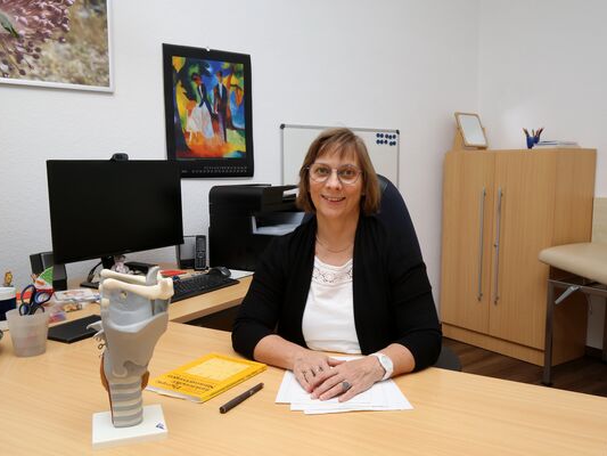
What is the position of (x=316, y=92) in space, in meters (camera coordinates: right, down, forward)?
(0.08, -0.84, 3.47)

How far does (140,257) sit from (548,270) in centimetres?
242

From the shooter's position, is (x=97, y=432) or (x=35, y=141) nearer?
(x=97, y=432)

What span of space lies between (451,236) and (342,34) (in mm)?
1633

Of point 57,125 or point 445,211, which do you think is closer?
point 57,125

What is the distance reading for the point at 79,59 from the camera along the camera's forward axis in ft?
7.99

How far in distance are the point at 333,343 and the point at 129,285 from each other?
2.78 feet

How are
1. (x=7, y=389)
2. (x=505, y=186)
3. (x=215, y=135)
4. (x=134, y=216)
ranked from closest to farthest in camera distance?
1. (x=7, y=389)
2. (x=134, y=216)
3. (x=215, y=135)
4. (x=505, y=186)

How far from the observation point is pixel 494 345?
386 centimetres

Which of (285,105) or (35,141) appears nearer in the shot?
(35,141)

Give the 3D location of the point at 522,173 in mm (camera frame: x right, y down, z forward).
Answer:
(1385, -343, 3554)

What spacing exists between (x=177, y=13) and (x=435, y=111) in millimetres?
2189

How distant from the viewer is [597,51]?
3.63m

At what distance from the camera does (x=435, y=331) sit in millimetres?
1518

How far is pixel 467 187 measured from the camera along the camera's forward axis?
13.0 feet

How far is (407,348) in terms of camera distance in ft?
4.66

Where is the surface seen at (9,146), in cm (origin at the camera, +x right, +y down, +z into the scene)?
(-120, -33, 227)

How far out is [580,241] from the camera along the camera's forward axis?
11.8ft

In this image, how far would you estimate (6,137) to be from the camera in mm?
2254

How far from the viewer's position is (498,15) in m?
4.27

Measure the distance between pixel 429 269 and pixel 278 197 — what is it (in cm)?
200

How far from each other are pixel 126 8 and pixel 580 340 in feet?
11.0

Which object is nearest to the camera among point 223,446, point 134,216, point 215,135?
point 223,446
